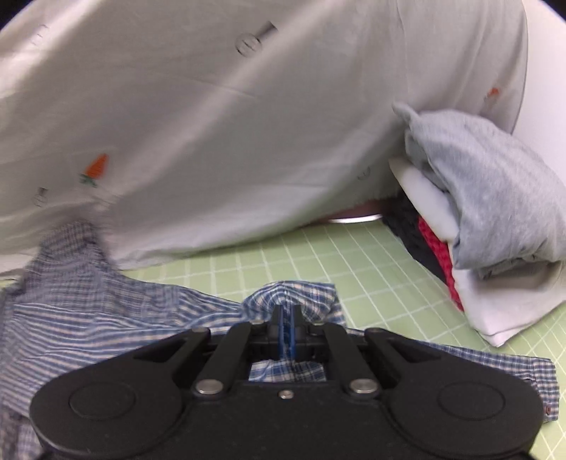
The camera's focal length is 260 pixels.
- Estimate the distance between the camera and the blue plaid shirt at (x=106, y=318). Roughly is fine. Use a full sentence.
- The distance between the camera and the blue plaid shirt at (x=106, y=318) comes out to 24 centimetres.
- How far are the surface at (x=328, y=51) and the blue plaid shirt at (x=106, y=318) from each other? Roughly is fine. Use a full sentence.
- As the crow flies, the surface at (x=328, y=51) to the blue plaid shirt at (x=106, y=318) is 41 centimetres.
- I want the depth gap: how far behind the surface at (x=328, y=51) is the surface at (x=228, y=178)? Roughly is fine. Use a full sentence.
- The range offset of the surface at (x=228, y=178) beyond the surface at (x=328, y=51) is 9 centimetres.
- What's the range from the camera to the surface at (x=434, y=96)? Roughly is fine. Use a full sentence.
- From where the picture was taken, the surface at (x=434, y=96) is about 31 centimetres away.
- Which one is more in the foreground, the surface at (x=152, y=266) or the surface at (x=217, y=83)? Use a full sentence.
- For the surface at (x=152, y=266) versus the surface at (x=217, y=83), closer to the camera is the surface at (x=217, y=83).
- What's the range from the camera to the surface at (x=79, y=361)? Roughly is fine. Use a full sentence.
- The range from the camera to the surface at (x=79, y=361) is 19 centimetres.
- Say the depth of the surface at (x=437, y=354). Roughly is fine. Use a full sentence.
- Measured from the camera, the surface at (x=437, y=354) is 7 centimetres away.
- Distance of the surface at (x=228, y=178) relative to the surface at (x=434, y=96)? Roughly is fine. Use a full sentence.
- The surface at (x=434, y=96) and the surface at (x=228, y=178) sit about 34 centimetres from each other.
